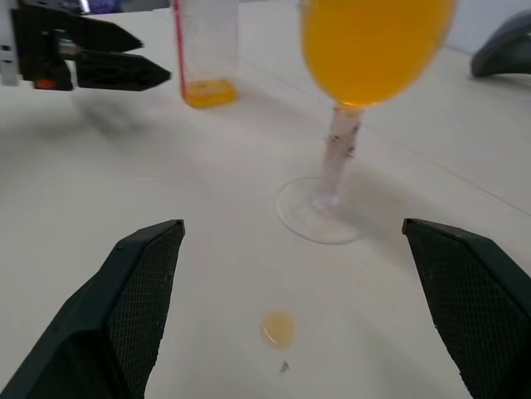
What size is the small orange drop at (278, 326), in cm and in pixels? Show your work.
Physical span ~ 1.9 cm
Edges: (278, 311), (278, 347)
Span in pixels = 347 - 311 = 36 px
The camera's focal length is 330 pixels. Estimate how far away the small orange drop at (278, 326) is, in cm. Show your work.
Distance from the camera = focal length * physical span / span in pixels = 330 * 1.9 / 36 = 17.4 cm
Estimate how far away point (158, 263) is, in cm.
8.2
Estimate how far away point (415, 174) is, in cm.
28.4
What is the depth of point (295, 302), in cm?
18.7
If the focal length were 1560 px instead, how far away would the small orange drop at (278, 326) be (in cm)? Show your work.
Distance from the camera = focal length * physical span / span in pixels = 1560 * 1.9 / 36 = 82.3 cm
